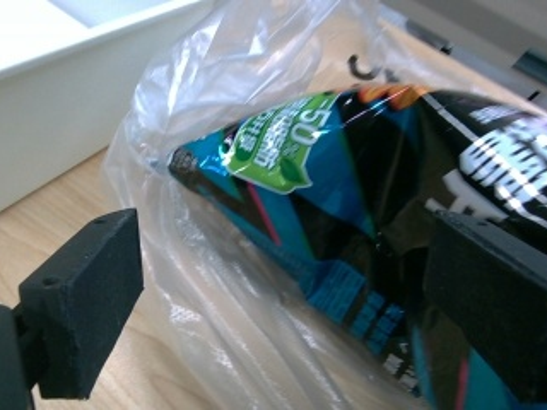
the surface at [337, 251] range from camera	165 mm.
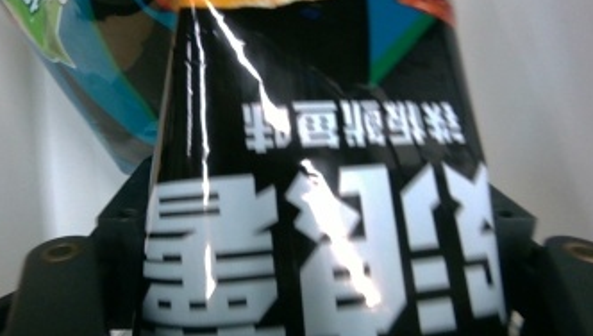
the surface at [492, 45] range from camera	162 mm.
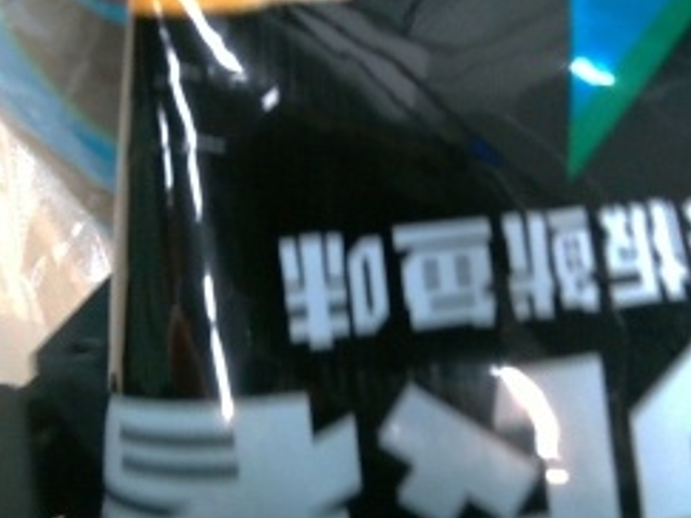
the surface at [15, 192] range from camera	140 mm.
